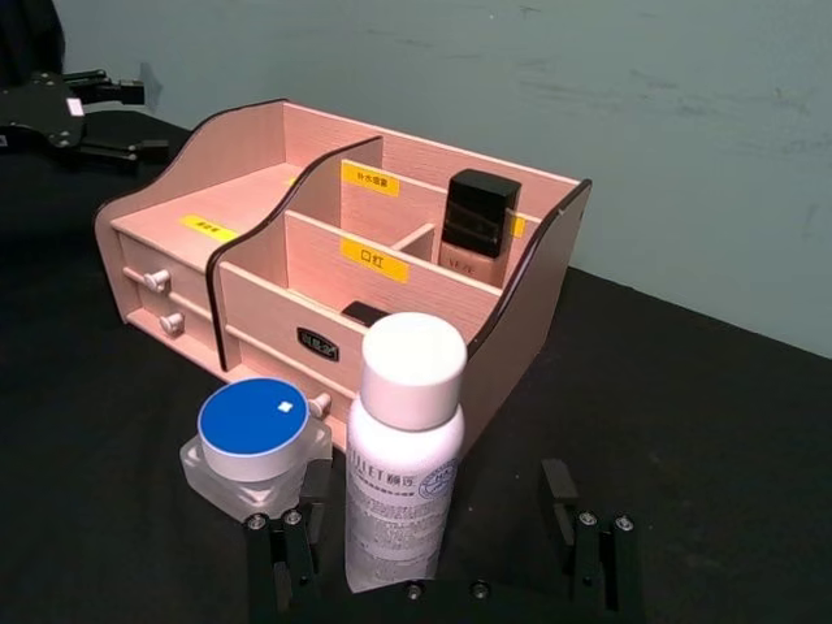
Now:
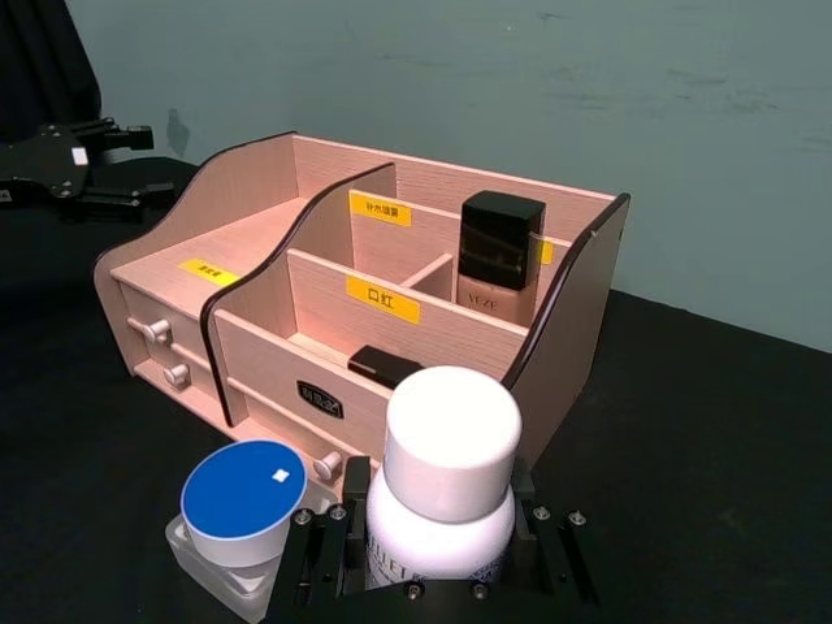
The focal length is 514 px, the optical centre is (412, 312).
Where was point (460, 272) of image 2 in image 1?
[443, 239]
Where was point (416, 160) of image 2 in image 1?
[403, 136]
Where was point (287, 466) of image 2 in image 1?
[291, 399]
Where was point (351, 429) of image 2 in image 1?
[344, 370]
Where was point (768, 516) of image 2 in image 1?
[685, 456]
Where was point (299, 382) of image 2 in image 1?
[299, 329]
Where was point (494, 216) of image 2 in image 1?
[477, 192]
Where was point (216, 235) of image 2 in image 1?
[210, 194]
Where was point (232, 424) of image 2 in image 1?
[226, 368]
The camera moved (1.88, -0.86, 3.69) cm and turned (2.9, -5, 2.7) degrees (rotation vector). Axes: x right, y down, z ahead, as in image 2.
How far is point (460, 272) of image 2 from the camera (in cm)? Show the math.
Same point in image 1: (443, 239)
Lens distortion: small
Without the rotation = (443, 239) rotated by (-2.9, 5, -2.7) degrees = (485, 262)
Disparity in x = 485 − 460 = 25 px
Pixels from centre = 485 − 412 = 73 px
Depth = (focal length × move right − pixels from centre × move ahead) ÷ disparity = (514 × 1.88 − 73 × 3.69) ÷ 25 = (966.32 − 269.37) ÷ 25 = 696.95 ÷ 25 = 27.9 cm
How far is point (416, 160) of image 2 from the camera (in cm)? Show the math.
Same point in image 1: (403, 136)
Lens distortion: small
Without the rotation = (403, 136) rotated by (-2.9, 5, -2.7) degrees = (440, 164)
Disparity in x = 440 − 416 = 24 px
Pixels from centre = 440 − 412 = 28 px
Depth = (focal length × move right − pixels from centre × move ahead) ÷ disparity = (514 × 1.88 − 28 × 3.69) ÷ 24 = (966.32 − 103.32) ÷ 24 = 863 ÷ 24 = 36.0 cm
